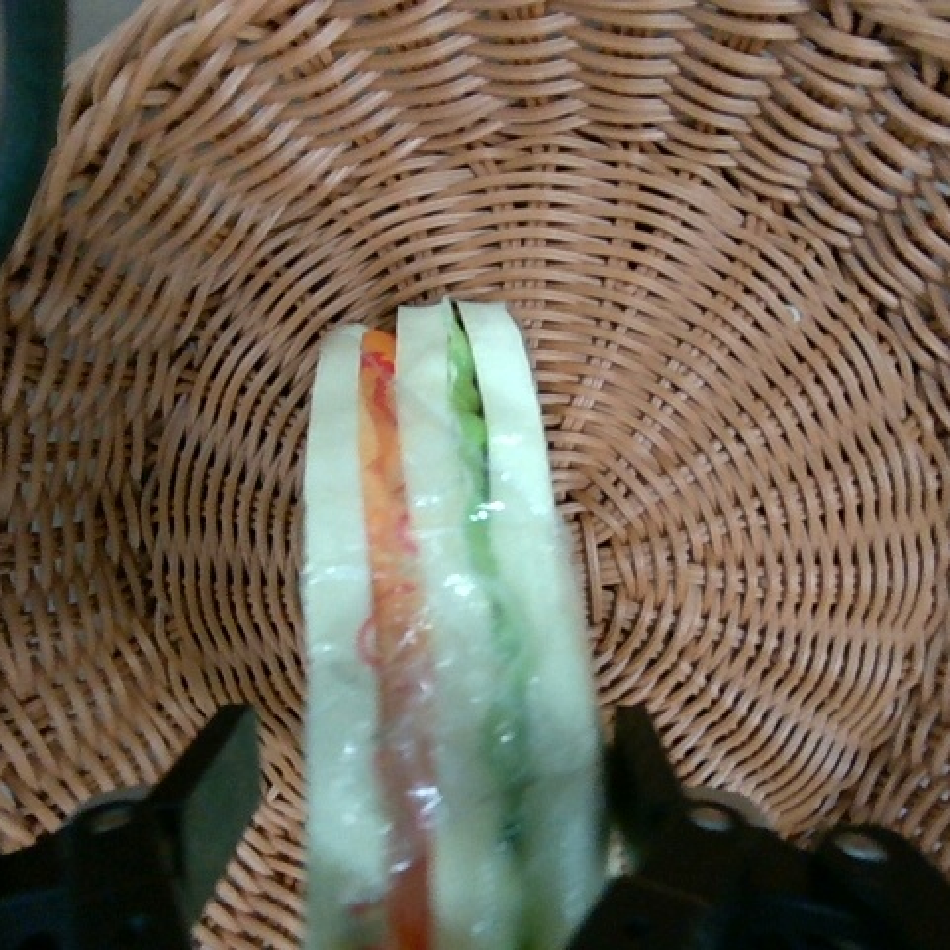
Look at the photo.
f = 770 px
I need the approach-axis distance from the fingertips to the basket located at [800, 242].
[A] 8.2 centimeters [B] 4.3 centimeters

B

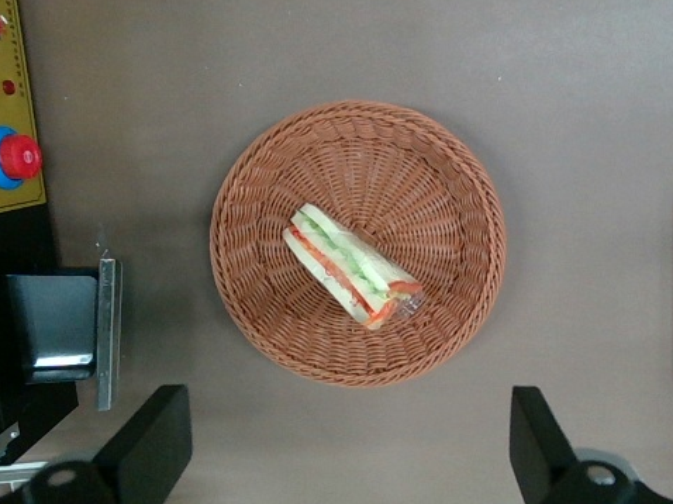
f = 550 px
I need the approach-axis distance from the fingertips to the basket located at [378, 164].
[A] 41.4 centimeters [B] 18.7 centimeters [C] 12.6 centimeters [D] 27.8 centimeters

A

